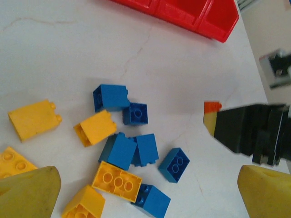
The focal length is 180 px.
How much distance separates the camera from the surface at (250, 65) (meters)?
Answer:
Estimated at 0.611 m.
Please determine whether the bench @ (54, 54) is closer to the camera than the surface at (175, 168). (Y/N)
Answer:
Y
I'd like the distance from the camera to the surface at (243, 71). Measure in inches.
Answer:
Depth: 22.3 in.
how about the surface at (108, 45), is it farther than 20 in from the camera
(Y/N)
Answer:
N
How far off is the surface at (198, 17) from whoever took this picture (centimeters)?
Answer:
39.2 cm, roughly.
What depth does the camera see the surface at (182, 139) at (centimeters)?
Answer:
33.9 cm.
